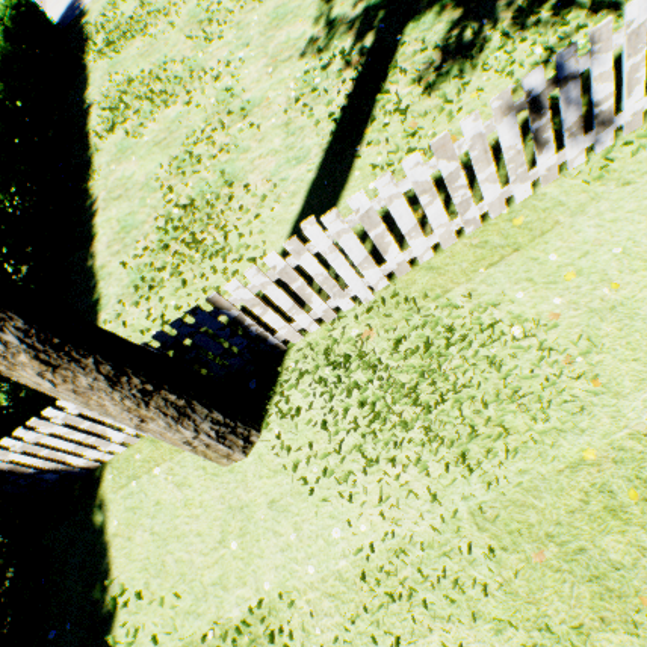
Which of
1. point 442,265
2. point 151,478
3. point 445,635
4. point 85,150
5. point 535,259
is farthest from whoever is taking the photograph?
point 85,150

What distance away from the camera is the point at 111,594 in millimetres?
5262

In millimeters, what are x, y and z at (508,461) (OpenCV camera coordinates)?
(1542, 1159, 3879)

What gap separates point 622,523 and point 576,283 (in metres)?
2.07

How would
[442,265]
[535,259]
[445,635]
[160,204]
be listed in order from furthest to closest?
[160,204]
[442,265]
[535,259]
[445,635]

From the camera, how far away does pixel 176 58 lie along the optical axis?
11265 mm

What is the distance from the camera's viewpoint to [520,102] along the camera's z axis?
13.8 feet

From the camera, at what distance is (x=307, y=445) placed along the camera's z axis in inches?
194

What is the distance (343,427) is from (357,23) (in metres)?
6.69

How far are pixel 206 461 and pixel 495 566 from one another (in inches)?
131

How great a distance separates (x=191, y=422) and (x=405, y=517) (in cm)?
219

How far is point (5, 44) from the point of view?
13.0m

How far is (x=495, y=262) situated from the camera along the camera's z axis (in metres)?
4.86

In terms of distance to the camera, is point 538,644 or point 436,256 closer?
point 538,644

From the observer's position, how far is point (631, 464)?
3.45 metres

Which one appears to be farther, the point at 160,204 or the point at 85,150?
the point at 85,150

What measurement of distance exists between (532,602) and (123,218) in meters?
8.75

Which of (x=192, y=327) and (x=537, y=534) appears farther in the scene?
(x=192, y=327)

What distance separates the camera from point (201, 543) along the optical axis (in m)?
4.99

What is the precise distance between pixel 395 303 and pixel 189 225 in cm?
423

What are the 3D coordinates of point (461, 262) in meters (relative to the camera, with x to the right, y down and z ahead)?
(1.43, -0.61, 5.06)

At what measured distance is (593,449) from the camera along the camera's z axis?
11.9ft

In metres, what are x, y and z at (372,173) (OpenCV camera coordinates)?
(0.63, -1.85, 6.32)
